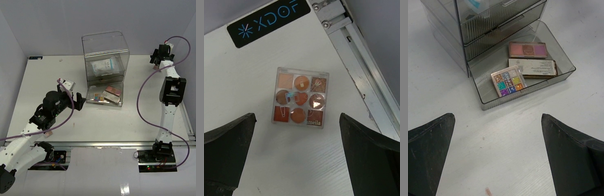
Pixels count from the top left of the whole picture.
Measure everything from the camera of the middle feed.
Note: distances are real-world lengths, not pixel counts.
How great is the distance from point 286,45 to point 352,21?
109mm

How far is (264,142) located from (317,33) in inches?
6.24

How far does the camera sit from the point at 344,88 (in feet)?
0.69

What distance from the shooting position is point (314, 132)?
8.08 inches

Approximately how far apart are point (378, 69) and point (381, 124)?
8.0 centimetres

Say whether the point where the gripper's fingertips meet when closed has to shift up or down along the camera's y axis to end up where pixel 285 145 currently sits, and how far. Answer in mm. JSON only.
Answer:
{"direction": "down", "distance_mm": 43}

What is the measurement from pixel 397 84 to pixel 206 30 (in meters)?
0.27

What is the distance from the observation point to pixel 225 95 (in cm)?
20.8

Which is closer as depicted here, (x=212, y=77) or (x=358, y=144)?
(x=358, y=144)

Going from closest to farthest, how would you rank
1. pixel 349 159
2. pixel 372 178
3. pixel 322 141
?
pixel 372 178 → pixel 349 159 → pixel 322 141

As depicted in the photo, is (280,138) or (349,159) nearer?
(349,159)

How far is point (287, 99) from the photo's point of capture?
0.672 ft

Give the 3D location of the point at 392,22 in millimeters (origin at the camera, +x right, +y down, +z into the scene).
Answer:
(107, -89, 187)

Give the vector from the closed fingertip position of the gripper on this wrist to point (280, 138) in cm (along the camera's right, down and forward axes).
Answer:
(-2.3, 3.3, 5.6)

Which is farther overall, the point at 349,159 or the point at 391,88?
the point at 391,88

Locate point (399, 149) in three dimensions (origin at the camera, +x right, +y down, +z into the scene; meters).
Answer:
(0.043, 0.023, 0.069)

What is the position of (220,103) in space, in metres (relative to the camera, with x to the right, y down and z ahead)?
(-0.105, 0.007, 0.208)

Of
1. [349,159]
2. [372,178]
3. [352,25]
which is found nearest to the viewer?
[372,178]

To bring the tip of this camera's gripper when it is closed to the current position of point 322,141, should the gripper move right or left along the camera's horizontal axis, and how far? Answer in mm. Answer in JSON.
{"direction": "right", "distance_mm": 32}

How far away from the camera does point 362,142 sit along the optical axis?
0.10 m

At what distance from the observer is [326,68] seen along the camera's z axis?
0.688ft

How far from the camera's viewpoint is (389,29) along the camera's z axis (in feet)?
0.65

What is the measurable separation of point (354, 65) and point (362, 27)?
2.55 inches

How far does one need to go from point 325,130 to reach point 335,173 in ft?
0.18

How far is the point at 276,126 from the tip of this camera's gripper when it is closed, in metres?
0.07

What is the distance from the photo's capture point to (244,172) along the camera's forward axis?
0.664ft

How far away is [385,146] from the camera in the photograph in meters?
0.07
